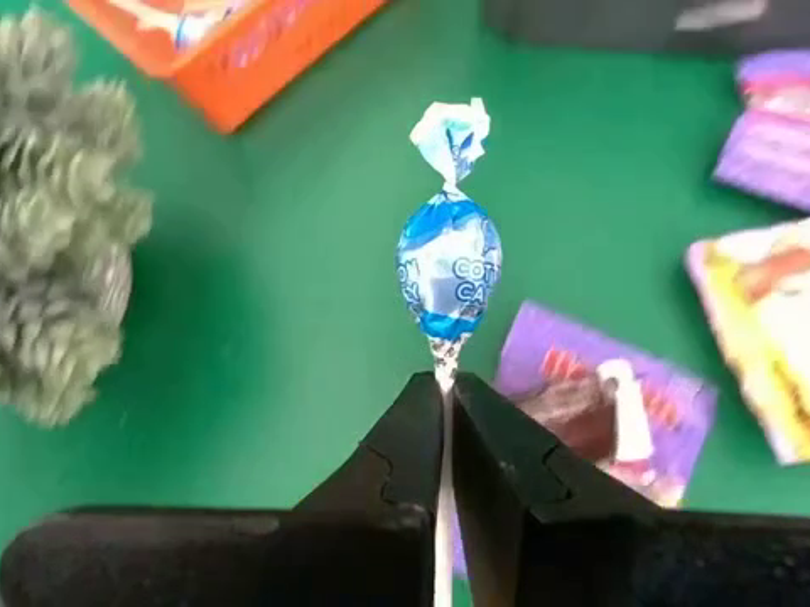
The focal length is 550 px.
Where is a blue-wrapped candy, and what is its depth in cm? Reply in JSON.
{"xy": [451, 245], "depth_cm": 9.7}
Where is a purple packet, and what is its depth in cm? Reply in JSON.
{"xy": [556, 351], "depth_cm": 19.3}
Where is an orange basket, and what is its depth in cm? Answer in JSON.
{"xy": [233, 69], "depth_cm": 22.1}
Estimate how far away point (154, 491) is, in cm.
20.1
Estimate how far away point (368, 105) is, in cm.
25.0
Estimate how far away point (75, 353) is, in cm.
13.9
